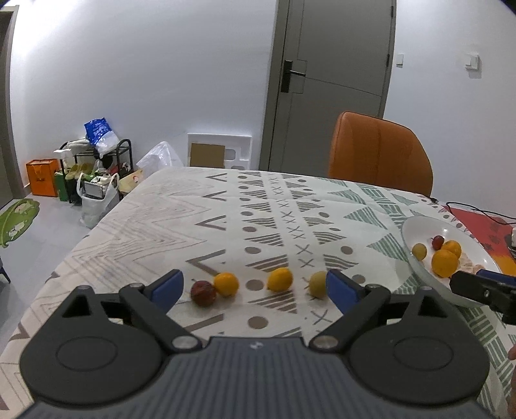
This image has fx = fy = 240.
Sweeping the yellow-green fruit @ (318, 284) closer to the dark red fruit @ (203, 293): fingers go on which side of the yellow-green fruit @ (318, 284), left or right, in the camera view?
right
Suppose the dark red fruit @ (203, 293) and the yellow-green fruit @ (318, 284) switched positions. On which side of the yellow-green fruit @ (318, 284) would the dark red fruit @ (203, 293) then be, left or right?
right
